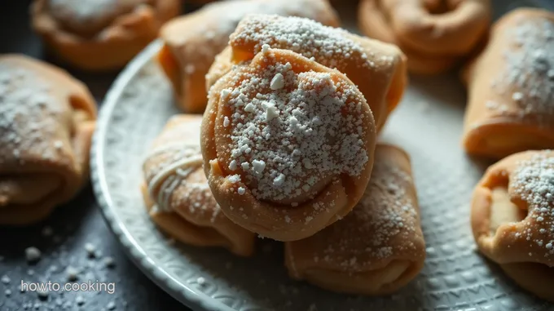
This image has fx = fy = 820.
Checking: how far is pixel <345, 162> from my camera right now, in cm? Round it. Estimated at 28 centimeters.
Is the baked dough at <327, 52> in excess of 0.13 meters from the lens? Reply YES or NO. YES
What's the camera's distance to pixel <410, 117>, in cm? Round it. 37 centimeters.
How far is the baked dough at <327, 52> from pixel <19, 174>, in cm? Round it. approx 14 centimeters
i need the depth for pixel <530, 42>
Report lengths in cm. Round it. 36 centimeters or so.
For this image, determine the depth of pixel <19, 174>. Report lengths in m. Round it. It's 0.34 meters away.
